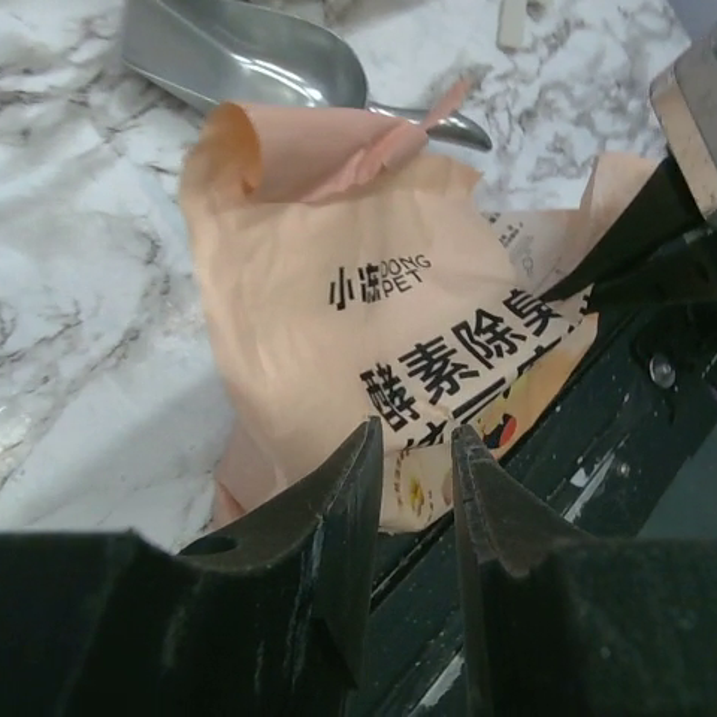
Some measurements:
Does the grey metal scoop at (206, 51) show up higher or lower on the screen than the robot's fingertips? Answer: higher
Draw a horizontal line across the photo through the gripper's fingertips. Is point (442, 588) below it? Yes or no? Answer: yes
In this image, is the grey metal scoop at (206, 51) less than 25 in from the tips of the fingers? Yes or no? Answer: yes
